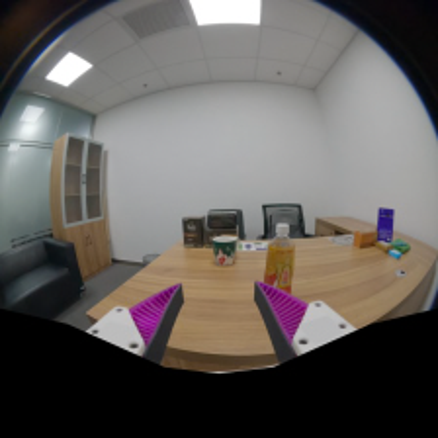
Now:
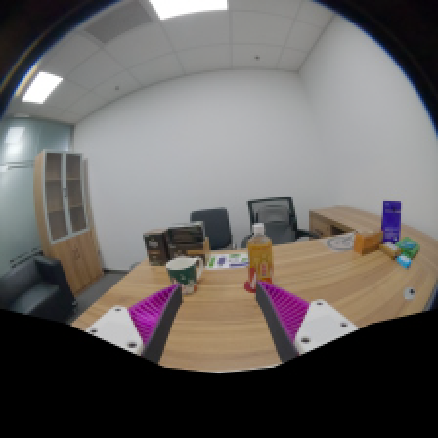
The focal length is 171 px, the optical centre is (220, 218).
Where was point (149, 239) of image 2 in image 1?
[188, 223]
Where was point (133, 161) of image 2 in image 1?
[156, 157]
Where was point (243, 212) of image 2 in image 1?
[257, 214]
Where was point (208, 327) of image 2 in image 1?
[253, 284]
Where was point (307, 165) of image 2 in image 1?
[316, 177]
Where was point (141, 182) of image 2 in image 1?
[162, 178]
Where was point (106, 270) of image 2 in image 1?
[115, 260]
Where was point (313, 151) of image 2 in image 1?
[322, 165]
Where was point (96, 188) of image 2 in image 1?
[115, 179]
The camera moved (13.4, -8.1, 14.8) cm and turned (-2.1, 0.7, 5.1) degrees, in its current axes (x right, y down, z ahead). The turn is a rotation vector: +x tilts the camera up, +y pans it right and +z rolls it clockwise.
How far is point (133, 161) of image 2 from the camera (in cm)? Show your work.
Same point in image 1: (156, 157)
Lens distortion: too large to triangulate
Depth: about 180.1 cm
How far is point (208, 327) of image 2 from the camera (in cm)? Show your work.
Same point in image 1: (253, 284)
Lens distortion: too large to triangulate
Depth: about 33.0 cm
